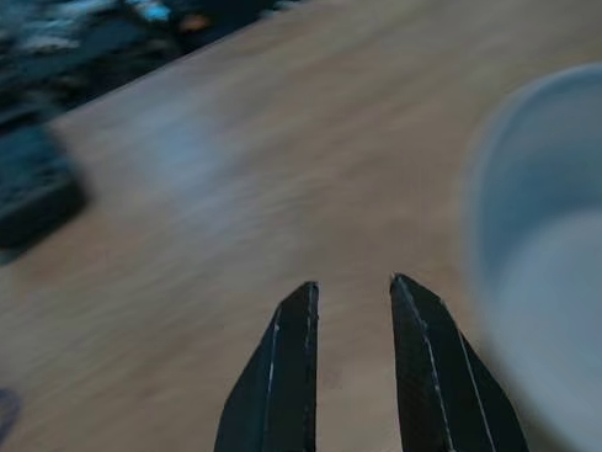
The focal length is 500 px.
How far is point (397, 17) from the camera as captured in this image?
0.513 m

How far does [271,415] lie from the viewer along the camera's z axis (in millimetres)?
69

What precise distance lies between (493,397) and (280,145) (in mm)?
343

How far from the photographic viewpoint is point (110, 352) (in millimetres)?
295

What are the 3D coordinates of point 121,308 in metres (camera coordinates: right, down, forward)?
(-0.112, 0.051, 0.318)

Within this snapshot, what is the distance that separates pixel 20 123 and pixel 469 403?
52.2 cm

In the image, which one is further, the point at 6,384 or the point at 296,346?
the point at 6,384

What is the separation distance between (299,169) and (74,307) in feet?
0.589

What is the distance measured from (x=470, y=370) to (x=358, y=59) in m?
0.432

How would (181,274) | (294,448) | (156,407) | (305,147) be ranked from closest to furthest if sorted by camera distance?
(294,448) → (156,407) → (181,274) → (305,147)

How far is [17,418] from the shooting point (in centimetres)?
27.8

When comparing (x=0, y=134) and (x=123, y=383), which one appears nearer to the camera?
(x=123, y=383)

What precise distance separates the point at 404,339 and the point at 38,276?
0.338 m

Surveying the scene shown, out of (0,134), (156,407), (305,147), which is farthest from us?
(0,134)

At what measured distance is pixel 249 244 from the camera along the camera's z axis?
33.0 centimetres

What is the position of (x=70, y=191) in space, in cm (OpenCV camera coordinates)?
(-17.8, -2.7, 39.3)

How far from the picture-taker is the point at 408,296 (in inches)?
3.76

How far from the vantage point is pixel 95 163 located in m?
0.452

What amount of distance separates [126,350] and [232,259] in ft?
0.270

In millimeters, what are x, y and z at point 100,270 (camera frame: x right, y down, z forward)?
(-137, 30, 349)

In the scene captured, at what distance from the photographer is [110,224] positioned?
0.383 meters

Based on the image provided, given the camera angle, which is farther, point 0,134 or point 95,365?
point 0,134

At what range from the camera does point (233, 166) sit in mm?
396
